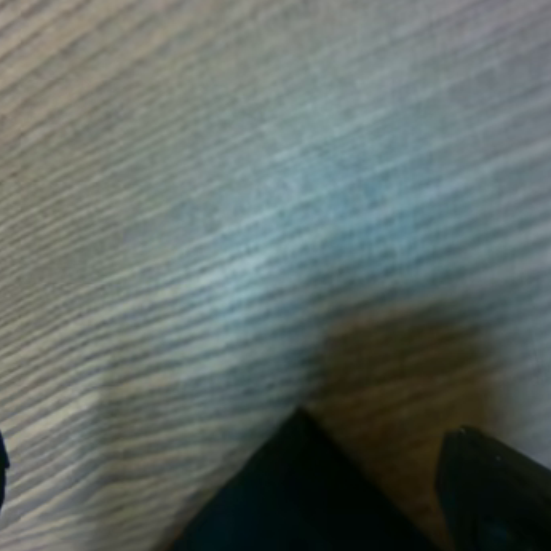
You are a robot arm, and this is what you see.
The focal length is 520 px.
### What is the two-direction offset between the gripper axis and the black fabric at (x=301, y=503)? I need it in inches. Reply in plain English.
I'd say 0.7 in to the right and 1.1 in down.

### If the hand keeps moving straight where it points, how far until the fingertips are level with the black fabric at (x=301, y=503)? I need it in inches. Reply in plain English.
0.5 in ahead.

